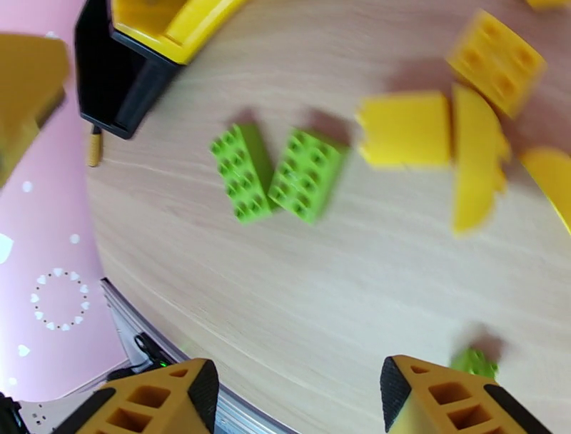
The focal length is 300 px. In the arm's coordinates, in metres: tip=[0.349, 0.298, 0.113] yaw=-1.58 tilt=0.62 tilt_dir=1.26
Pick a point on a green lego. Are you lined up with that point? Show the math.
Green lego: at (470, 360)
Where the gripper would land, going straight down: (397, 263)
Offset right in the image ≈ 0.062 m
Offset up in the image ≈ -0.047 m
Image right, in the arm's axes = (cos(yaw), sin(yaw)) = (cos(-1.58), sin(-1.58)) = (-0.009, -1.000)
Image up, in the arm's axes = (-sin(yaw), cos(yaw)) = (1.000, -0.009)
Move = offset right · image right + offset up · image up = 0.062 · (-0.009, -1.000) + (-0.047) · (1.000, -0.009) = (-0.048, -0.062) m
New position = tip + move = (0.349, 0.298) + (-0.048, -0.062) = (0.301, 0.236) m
Distance to move = √((-0.048)² + (-0.062)²) = 0.078 m
Lined up (within 0.02 m)? 0.078 ≥ 0.02, so no
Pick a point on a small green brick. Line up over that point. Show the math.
Small green brick: at (310, 166)
Where the gripper would land, going straight down: (397, 263)
Offset right in the image ≈ -0.049 m
Offset up in the image ≈ 0.055 m
Image right, in the arm's axes = (cos(yaw), sin(yaw)) = (cos(-1.58), sin(-1.58)) = (-0.009, -1.000)
Image up, in the arm's axes = (-sin(yaw), cos(yaw)) = (1.000, -0.009)
Move = offset right · image right + offset up · image up = -0.049 · (-0.009, -1.000) + 0.055 · (1.000, -0.009) = (0.055, 0.049) m
New position = tip + move = (0.349, 0.298) + (0.055, 0.049) = (0.404, 0.347) m
Distance to move = √(0.055² + 0.049²) = 0.074 m
Lined up before moving (within 0.02 m)? 0.074 ≥ 0.02, so no
